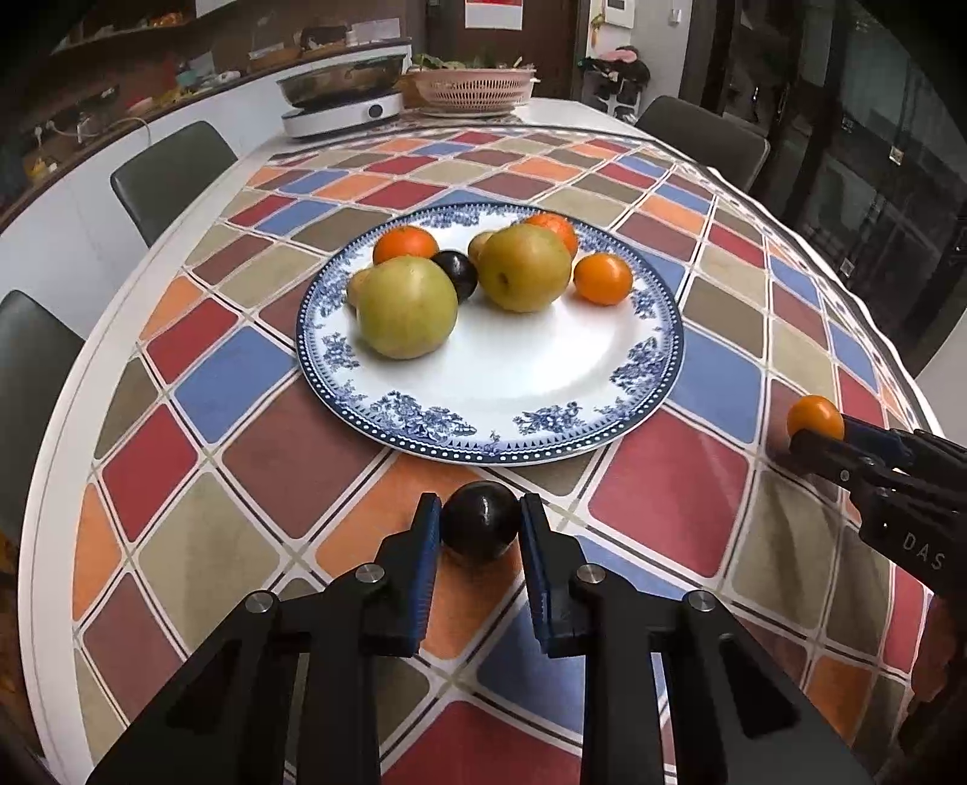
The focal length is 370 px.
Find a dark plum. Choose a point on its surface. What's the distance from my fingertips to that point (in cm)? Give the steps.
Where the fingertips would meet: pixel (478, 507), depth ~ 13.1 cm
Dark plum: pixel (481, 524), depth ~ 10.3 cm
Ahead = object depth - fingertip depth = 10.3 - 13.1 = -2.8 cm
Right of the fingertips ~ 0.1 cm
Down from the fingertips ~ -0.2 cm
Straight-line distance = sqrt(ahead**2 + right**2 + down**2) = sqrt((-2.8)**2 + 0.1**2 + (-0.2)**2) = 2.8 cm
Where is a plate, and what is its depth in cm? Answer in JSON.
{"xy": [655, 357], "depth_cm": 17.0}
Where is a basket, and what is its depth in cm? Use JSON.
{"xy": [475, 90], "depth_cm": 47.0}
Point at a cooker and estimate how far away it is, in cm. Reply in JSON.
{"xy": [342, 115], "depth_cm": 46.4}
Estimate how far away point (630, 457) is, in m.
0.153
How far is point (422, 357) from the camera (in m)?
0.179
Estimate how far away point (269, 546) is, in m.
0.128
